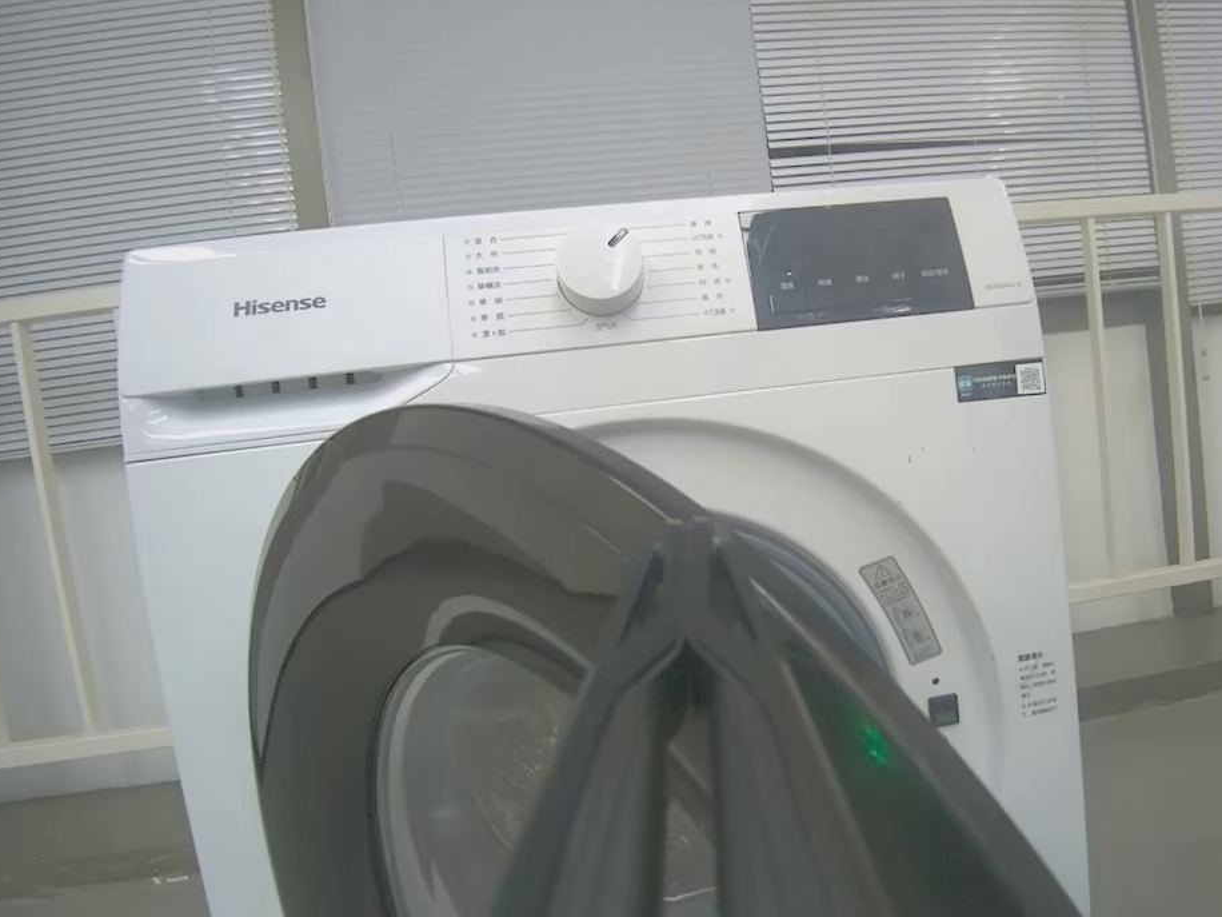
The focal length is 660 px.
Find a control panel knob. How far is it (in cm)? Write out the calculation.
Location: (602, 278)
Opposite edges: (600, 226), (600, 314)
Size in pixels = 314 - 226 = 88 px
Real size ~ 5.5 cm
Depth = focal length * real size / size in pixels = 660 * 5.5 / 88 = 41.2 cm
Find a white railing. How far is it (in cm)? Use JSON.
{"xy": [98, 738], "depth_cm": 104.5}
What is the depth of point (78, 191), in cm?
102.2
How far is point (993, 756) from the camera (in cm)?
45.8
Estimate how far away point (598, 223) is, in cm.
41.0
